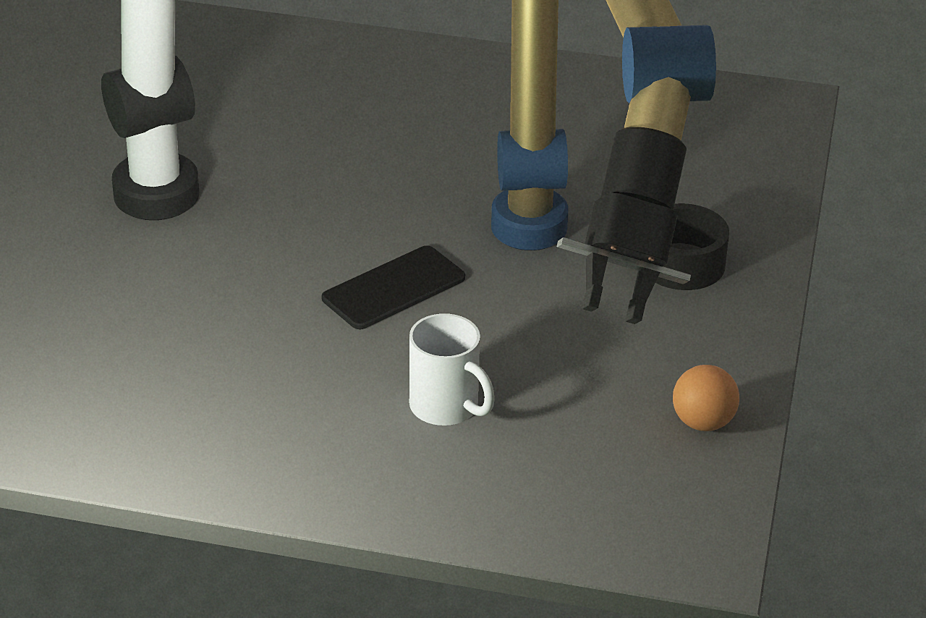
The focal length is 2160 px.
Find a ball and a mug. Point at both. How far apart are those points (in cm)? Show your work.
Ball: at (706, 397), depth ≈ 214.2 cm
Mug: at (446, 370), depth ≈ 214.1 cm
Difference across the image ≈ 25.9 cm
Depth difference = 214.2 - 214.1 = 0.1 cm
Distance = √(difference across the image² + depth difference²) = √(25.9² + 0.1²) = 25.9 cm
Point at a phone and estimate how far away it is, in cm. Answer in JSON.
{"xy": [393, 287], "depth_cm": 234.8}
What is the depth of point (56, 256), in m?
2.40
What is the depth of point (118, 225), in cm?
244.2
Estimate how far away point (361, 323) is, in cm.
229.9
